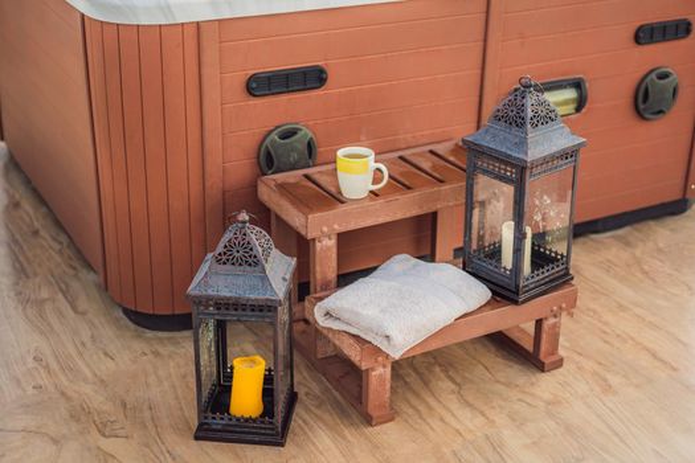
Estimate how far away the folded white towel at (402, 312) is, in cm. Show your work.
Edges: (314, 314), (491, 294)
Actual span ≈ 37.0 cm
Span in pixels = √((491 - 314)² + (314 - 294)²) = 178 px
Focal length ≈ 1100 px
Depth = focal length × actual span / span in pixels = 1100 × 37.0 / 178 = 228.7 cm
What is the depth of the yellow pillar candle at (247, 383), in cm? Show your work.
Edges: (249, 355), (245, 418)
Actual span ≈ 13.0 cm
Span in pixels = √((249 - 245)² + (418 - 355)²) = 63 px
Depth = focal length × actual span / span in pixels = 1100 × 13.0 / 63 = 227.0 cm
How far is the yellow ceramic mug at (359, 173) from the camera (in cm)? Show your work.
Edges: (336, 173), (389, 173)
Actual span ≈ 11.7 cm
Span in pixels = 389 - 336 = 53 px
Depth = focal length × actual span / span in pixels = 1100 × 11.7 / 53 = 242.8 cm
